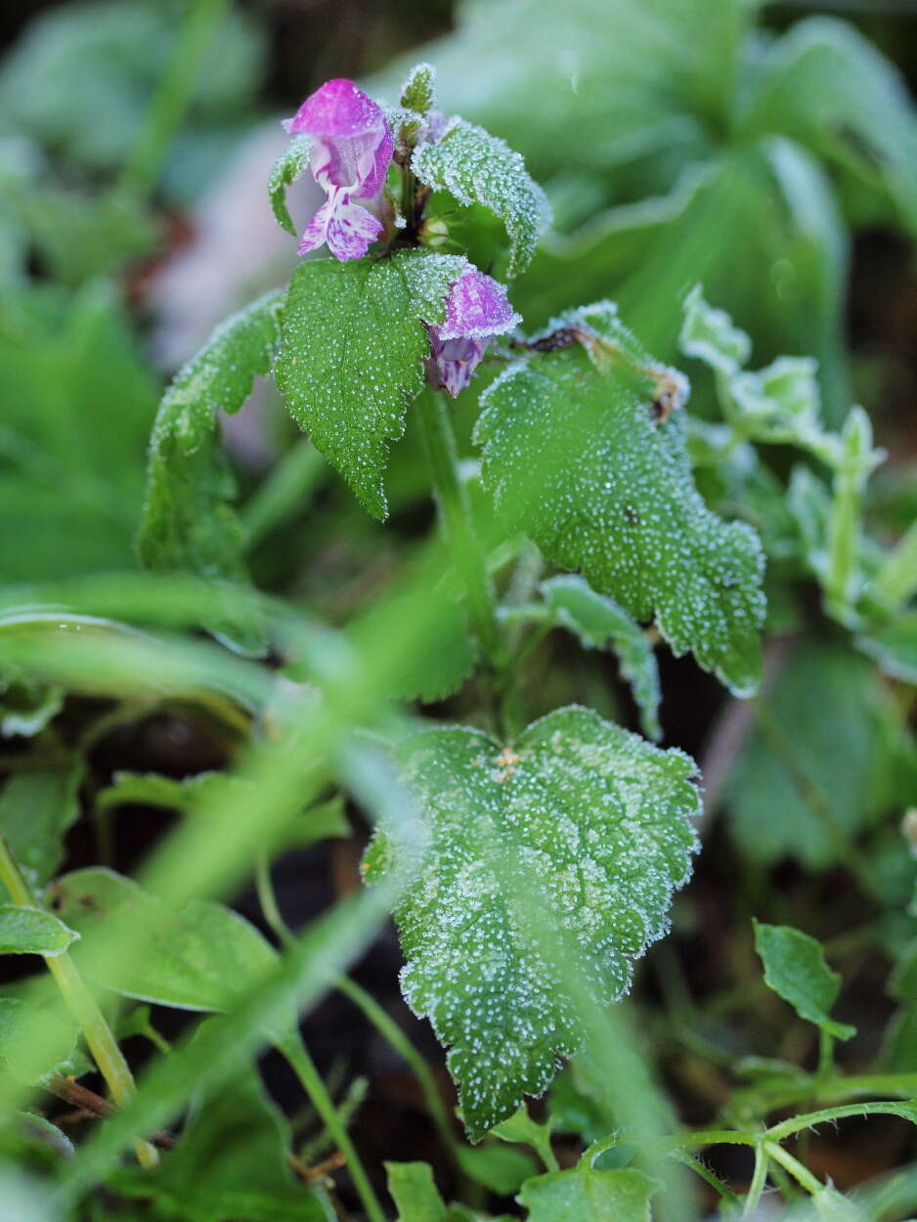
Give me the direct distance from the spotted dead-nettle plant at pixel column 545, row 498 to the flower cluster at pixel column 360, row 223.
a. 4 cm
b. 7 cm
a
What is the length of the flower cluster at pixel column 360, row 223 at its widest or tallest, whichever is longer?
3 cm
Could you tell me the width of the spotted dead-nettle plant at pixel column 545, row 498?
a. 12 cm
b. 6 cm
b
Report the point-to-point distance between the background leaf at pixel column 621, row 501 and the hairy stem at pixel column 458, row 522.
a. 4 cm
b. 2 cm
b
